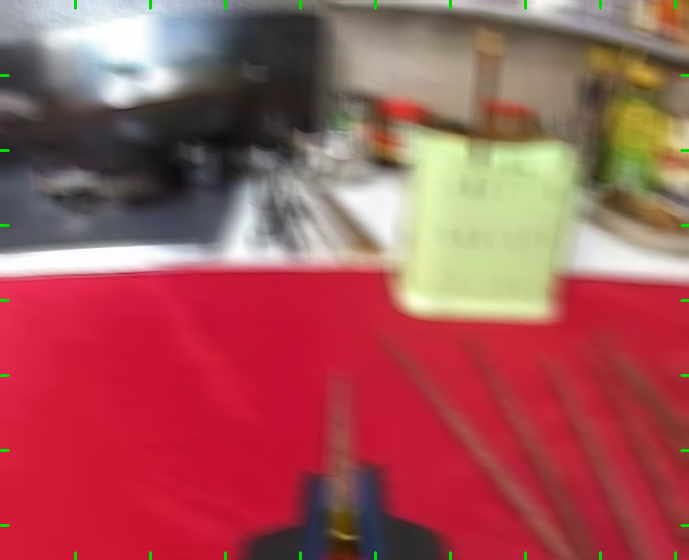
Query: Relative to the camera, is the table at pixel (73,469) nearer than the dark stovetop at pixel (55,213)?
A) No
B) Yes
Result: B)
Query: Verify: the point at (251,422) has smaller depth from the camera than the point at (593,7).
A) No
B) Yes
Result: B)
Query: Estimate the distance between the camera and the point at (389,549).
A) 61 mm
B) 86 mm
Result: B)
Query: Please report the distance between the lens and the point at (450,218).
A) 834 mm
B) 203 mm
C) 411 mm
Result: C)
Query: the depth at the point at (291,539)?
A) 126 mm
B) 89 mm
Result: B)
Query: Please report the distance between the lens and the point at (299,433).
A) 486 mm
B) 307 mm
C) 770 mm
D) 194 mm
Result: B)
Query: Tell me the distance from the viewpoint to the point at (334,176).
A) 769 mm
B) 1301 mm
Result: A)
